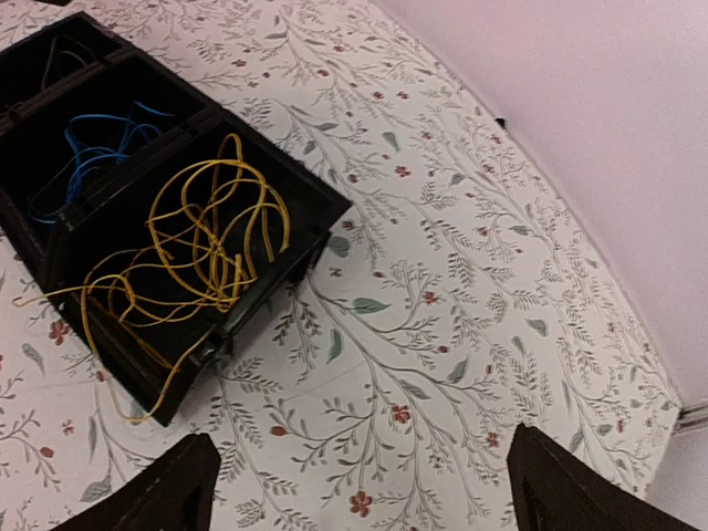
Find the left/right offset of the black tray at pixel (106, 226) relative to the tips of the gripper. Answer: Left 0.158 m.
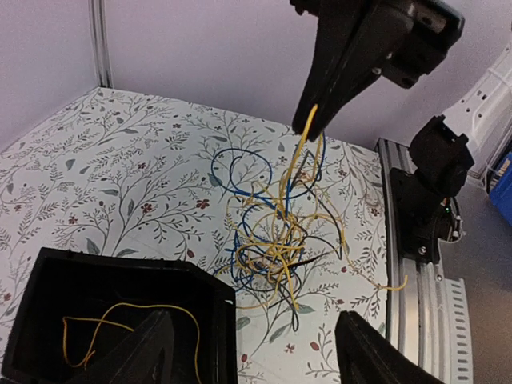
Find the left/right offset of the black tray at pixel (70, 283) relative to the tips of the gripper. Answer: Left 0.176 m.
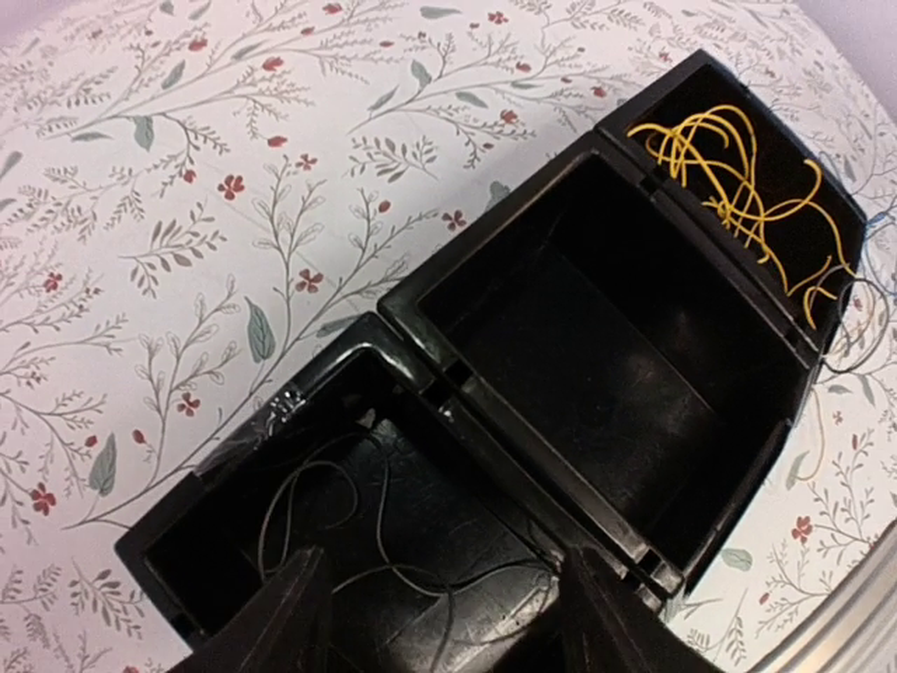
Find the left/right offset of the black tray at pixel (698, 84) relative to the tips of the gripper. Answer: Right 0.141 m.
